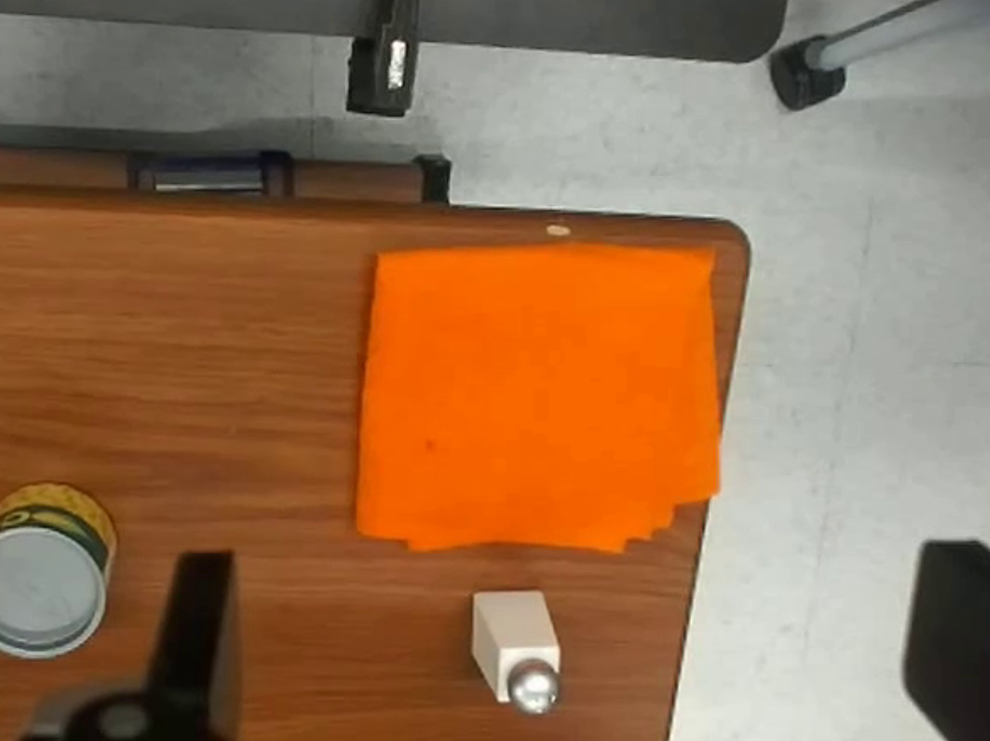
the orange cloth located at [540, 362] width (real) (cm):
17.5
the orange cloth located at [540, 362] depth value (cm):
59.6
